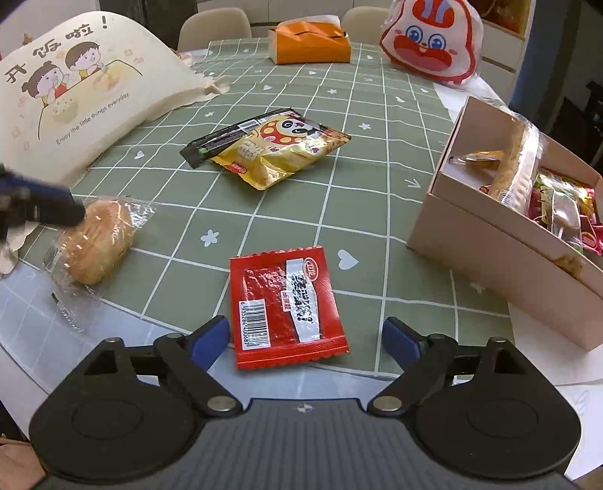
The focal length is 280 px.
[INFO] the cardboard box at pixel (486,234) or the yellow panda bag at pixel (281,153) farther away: The yellow panda bag.
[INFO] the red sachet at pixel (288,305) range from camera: 0.163 m.
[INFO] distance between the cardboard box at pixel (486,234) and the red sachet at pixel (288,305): 0.130 m.
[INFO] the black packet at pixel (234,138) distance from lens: 0.267 m.
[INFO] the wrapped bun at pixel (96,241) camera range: 0.162 m.
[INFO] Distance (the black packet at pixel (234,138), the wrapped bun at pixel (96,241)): 0.171 m.
